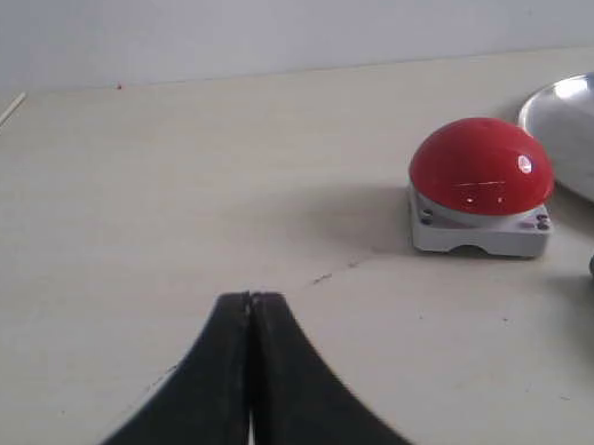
Q1. State the distance between the gripper fingertips and the red button near column 481, row 166.
A1. approx. 28.5 centimetres

